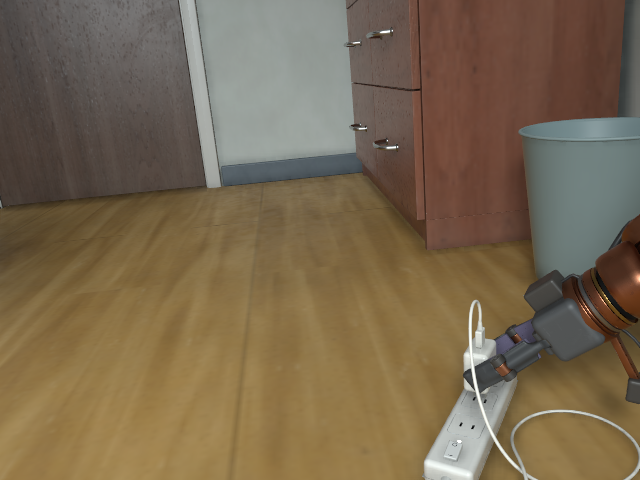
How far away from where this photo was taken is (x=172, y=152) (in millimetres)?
2137

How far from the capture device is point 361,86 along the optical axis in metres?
1.806

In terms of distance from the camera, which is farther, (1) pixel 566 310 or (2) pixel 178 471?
(2) pixel 178 471

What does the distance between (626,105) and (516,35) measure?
292 millimetres

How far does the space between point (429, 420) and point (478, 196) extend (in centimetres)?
66.8

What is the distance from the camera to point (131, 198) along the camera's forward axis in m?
2.110

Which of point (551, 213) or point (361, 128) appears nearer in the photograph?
point (551, 213)

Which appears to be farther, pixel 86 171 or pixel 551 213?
pixel 86 171

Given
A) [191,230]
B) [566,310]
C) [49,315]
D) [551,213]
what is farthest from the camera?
[191,230]

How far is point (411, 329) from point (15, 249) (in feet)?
3.955

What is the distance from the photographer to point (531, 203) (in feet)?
3.201

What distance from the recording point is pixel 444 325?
2.896 ft

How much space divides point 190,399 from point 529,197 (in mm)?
658

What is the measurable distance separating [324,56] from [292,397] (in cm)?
161.9

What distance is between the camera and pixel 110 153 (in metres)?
2.120

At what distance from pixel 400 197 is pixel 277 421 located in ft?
2.629

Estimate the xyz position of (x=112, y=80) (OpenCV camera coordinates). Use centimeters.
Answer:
(-76.2, -58.6, 204.6)

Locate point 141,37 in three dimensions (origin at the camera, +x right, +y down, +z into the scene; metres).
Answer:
(-0.645, -0.732, 2.012)

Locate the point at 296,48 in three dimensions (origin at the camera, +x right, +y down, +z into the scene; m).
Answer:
(-0.087, -0.709, 2.062)

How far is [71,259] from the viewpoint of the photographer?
1.412 meters

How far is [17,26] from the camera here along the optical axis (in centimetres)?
197.1

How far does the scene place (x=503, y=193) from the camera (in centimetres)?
121.0

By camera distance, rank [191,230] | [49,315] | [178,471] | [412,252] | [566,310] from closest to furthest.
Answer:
[566,310], [178,471], [49,315], [412,252], [191,230]
